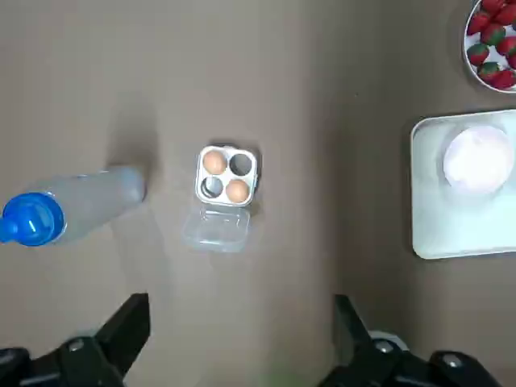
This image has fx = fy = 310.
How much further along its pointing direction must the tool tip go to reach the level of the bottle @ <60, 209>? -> 21.6cm
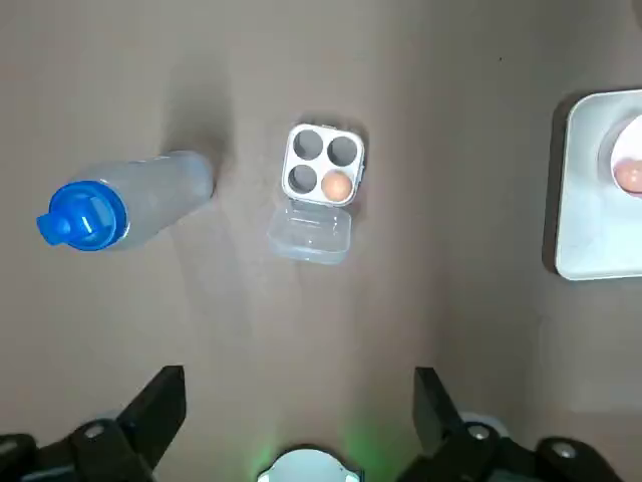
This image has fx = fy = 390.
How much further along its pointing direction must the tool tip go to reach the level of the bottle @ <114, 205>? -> 19.7cm
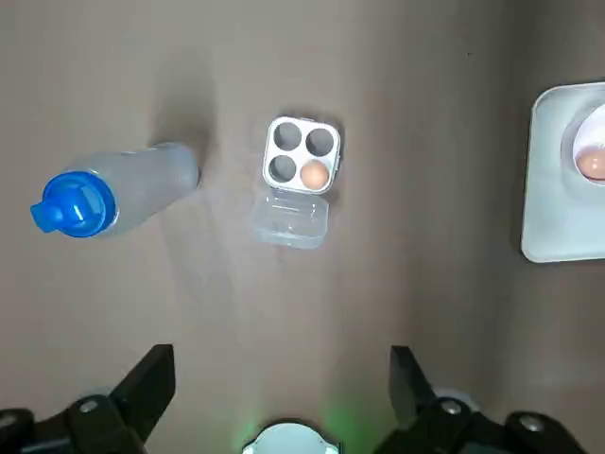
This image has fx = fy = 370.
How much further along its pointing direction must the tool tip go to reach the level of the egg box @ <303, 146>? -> 39.5cm
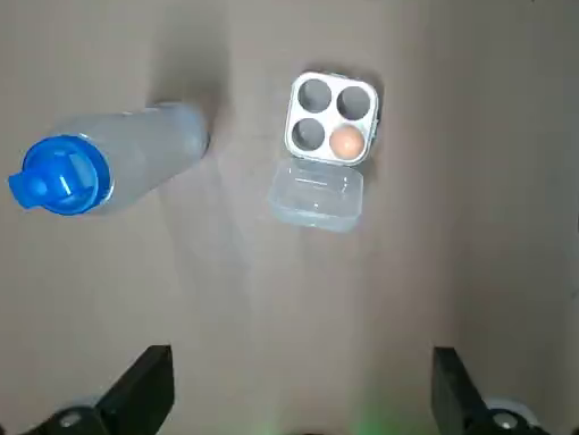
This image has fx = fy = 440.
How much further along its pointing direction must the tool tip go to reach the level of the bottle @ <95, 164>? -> 19.6cm
